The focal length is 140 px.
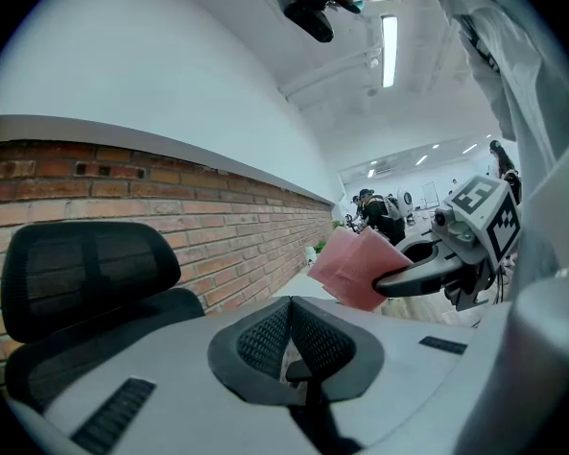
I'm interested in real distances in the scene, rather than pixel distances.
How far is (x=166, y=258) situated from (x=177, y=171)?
39.8 cm

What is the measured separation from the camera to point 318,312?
3.19 inches

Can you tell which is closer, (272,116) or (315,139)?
(272,116)

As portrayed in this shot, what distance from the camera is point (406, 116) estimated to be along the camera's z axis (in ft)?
7.456

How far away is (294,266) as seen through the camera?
1.155 metres

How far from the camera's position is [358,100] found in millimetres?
2239

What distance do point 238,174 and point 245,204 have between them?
0.581ft

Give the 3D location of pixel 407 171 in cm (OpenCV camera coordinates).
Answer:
(414.1, -191.4, 376.7)

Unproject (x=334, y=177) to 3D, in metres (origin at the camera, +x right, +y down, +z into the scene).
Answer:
(1.271, -1.296, 3.450)

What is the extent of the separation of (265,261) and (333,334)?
0.820 meters

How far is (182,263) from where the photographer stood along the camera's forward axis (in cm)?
44.9

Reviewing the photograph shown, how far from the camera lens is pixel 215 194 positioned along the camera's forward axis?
0.646 m

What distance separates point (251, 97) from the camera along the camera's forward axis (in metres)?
0.846

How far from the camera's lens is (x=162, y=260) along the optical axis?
0.908ft

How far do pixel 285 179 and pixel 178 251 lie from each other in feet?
2.684

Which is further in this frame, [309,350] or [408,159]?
[408,159]

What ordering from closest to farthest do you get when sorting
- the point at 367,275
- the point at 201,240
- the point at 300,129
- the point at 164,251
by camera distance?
the point at 367,275 < the point at 164,251 < the point at 201,240 < the point at 300,129

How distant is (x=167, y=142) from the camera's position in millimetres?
353

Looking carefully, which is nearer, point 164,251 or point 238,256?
point 164,251

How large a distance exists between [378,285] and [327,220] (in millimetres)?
2686

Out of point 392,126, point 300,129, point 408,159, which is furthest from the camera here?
point 408,159

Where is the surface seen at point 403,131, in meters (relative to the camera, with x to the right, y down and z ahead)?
(2.836, -2.335, 2.440)

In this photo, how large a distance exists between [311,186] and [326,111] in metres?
2.416
